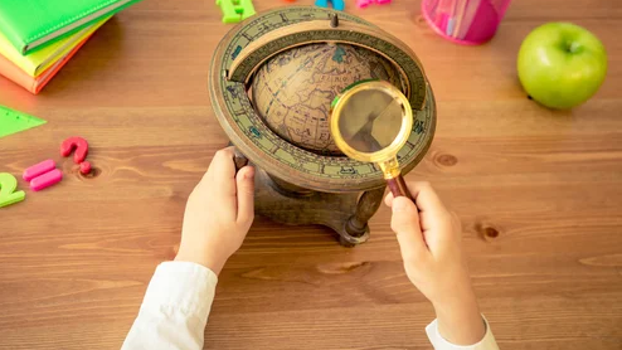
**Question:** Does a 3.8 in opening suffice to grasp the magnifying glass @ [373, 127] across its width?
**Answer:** Yes.

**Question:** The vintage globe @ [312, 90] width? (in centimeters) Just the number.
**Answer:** 11.5

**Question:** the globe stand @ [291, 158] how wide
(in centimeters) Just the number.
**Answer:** 21.3

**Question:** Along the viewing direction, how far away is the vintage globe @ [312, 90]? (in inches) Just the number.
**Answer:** 33.2

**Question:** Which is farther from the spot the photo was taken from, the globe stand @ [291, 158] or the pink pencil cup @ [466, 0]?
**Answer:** pink pencil cup

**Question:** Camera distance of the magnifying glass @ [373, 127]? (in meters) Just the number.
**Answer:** 0.830

